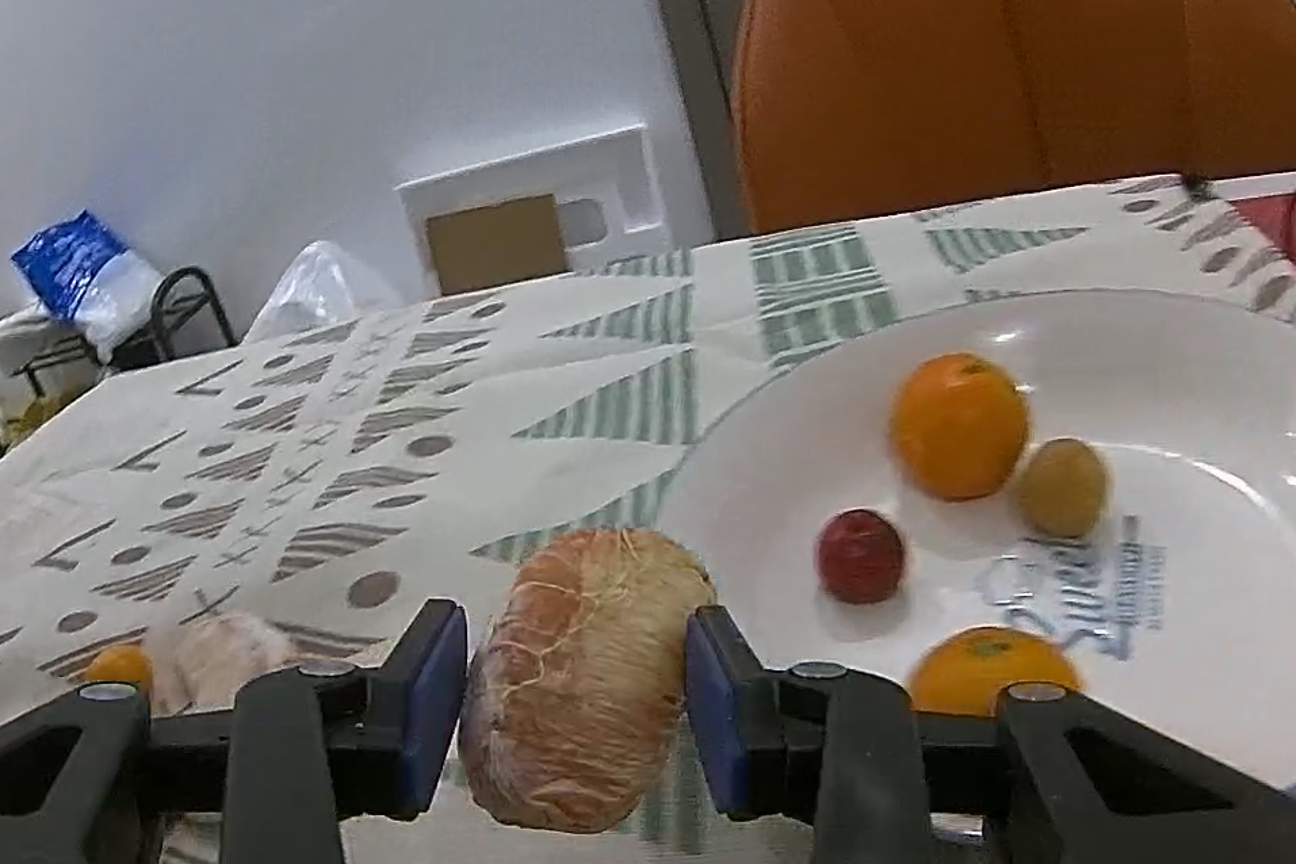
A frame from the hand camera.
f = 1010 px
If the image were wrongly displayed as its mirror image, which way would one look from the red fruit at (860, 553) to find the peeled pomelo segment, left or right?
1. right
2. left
1.
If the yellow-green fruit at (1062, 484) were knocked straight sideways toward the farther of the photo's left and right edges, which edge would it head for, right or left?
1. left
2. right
1.
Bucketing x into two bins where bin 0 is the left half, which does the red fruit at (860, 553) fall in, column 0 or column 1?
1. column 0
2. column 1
2.
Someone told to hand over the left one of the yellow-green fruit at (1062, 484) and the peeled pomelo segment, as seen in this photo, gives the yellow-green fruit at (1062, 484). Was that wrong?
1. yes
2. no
1.
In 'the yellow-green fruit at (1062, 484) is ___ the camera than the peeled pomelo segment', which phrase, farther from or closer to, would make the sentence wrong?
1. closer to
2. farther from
1.
